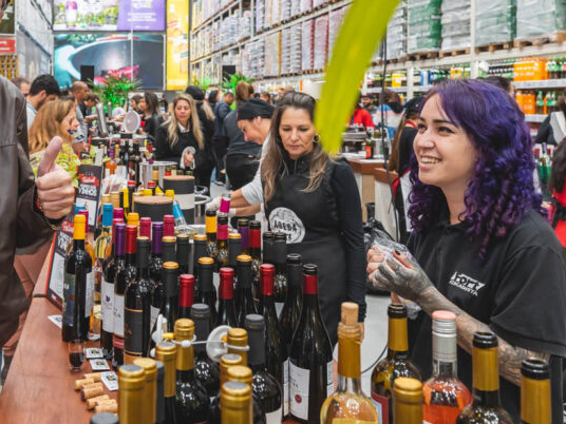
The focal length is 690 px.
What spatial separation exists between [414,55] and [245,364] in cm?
585

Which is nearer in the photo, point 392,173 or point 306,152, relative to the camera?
point 306,152

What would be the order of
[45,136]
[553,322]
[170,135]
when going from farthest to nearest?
[170,135] > [45,136] > [553,322]

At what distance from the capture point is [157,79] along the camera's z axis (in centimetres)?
2181

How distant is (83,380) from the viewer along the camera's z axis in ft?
5.67

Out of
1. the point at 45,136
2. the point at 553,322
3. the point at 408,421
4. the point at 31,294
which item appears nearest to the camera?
the point at 408,421

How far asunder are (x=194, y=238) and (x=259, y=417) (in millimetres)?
797

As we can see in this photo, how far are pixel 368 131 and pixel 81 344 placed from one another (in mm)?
6302

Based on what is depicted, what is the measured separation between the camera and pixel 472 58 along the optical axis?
18.7 ft

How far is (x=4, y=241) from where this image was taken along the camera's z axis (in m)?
1.93

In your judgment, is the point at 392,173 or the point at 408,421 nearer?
the point at 408,421

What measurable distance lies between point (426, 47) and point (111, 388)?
5250 millimetres

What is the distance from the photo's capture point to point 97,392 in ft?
5.44

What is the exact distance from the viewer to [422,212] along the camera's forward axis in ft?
7.50

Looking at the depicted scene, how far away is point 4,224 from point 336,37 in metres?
1.84

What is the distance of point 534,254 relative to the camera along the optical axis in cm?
188

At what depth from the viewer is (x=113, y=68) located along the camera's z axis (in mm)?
20531

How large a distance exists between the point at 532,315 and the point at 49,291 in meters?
1.74

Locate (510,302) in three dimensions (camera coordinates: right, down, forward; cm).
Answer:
(55, 23, 186)

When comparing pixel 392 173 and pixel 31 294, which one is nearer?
pixel 31 294

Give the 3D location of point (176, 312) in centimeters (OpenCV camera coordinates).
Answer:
(-26, 25, 167)

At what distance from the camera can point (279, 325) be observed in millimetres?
1830

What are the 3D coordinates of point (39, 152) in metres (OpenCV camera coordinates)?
(-1.62, -0.40, 4.43)
